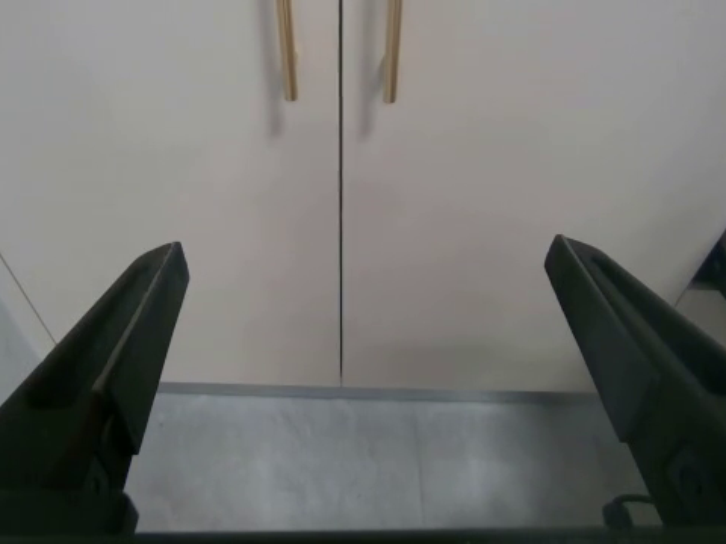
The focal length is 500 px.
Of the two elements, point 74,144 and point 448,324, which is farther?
point 448,324

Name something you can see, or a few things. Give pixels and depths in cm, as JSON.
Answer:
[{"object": "shut double cabinet doors", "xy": [339, 180], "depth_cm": 45.9}, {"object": "grey floor", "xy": [350, 463], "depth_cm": 74.3}]

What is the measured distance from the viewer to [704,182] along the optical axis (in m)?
0.483

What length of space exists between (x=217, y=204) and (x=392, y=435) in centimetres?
47.9

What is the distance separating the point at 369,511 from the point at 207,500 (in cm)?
23.3

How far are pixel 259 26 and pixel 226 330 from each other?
357 mm

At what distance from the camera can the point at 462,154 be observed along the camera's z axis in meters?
0.448

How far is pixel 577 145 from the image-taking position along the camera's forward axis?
447 mm

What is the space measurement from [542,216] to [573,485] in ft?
1.502

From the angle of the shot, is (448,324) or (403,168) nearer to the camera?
(403,168)

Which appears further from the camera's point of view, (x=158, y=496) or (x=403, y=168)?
(x=158, y=496)

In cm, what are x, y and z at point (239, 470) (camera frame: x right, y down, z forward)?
(-18.5, 29.7, 72.4)

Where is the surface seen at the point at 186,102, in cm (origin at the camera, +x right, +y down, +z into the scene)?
(-14.5, -14.0, 39.9)

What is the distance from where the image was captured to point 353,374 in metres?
0.667

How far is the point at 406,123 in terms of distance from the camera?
1.390ft

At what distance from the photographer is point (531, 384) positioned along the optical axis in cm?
70.2

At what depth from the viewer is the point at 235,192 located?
0.461m

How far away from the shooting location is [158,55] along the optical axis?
37.3 centimetres
